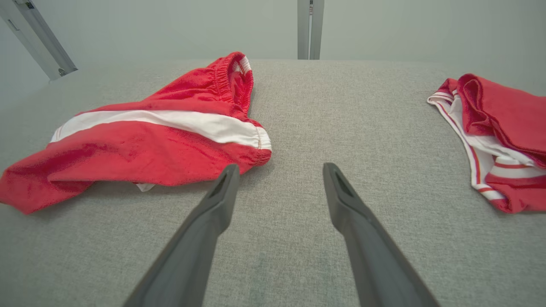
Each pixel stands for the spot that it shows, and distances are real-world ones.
Q: Distance, point (x=137, y=54) to point (x=118, y=44)?
A: 2.9 inches
Q: Does point (x=235, y=84) lie beyond 7 inches of the camera? Answer yes or no.
A: Yes
Q: So is point (x=229, y=69) further from the camera than 7 inches, would you say? Answer yes or no.
A: Yes
Q: How far does the camera sit from point (x=137, y=54)?
A: 31.6 inches
Q: Point (x=381, y=259) is how far from the camera?
A: 2.5 inches
Q: depth of point (x=427, y=192)
A: 7.5 inches
Q: between point (x=263, y=279) and point (x=118, y=44) which is further from camera
A: Point (x=118, y=44)
Q: how far is it point (x=229, y=69) to point (x=381, y=259)
A: 10.8 inches
